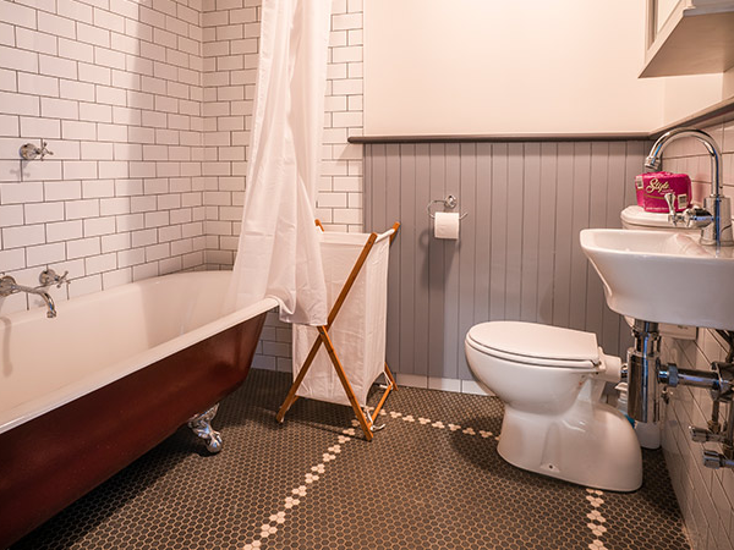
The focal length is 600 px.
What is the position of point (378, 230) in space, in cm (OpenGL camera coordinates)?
(6, 24, -328)

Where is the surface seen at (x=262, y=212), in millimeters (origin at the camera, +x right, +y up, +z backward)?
(-437, 263, -2508)

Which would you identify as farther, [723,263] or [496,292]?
[496,292]

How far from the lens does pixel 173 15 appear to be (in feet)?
10.8

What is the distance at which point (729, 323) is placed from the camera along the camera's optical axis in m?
1.35

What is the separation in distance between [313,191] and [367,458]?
1.16 metres

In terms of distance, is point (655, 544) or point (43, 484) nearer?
point (43, 484)

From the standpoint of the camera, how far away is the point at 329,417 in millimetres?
2936

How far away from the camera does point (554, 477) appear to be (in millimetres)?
2414

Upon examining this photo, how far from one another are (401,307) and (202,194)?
1401 millimetres

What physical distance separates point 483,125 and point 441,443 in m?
1.57

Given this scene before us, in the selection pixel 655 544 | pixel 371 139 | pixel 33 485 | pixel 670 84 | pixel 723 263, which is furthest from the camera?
pixel 371 139

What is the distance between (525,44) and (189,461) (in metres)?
2.47

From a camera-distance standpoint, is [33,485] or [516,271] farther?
[516,271]

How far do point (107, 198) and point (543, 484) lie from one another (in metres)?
2.33

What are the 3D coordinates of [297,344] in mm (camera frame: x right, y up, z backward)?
(-336, -335, -2922)

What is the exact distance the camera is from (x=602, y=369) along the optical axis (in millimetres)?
2257

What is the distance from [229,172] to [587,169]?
1983 mm

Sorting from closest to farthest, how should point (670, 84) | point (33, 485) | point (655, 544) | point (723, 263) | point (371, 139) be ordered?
point (723, 263)
point (33, 485)
point (655, 544)
point (670, 84)
point (371, 139)

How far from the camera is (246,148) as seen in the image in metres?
3.54

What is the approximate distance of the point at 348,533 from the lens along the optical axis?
202 cm

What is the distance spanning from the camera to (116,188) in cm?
294

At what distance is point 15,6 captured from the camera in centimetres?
234
